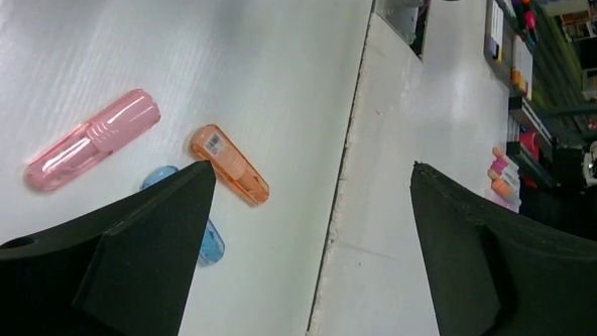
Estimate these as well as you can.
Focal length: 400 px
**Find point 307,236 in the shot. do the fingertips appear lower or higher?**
higher

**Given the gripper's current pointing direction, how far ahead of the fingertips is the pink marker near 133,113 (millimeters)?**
93

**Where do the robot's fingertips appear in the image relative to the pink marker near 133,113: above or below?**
below

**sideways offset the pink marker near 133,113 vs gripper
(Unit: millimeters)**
left: 121

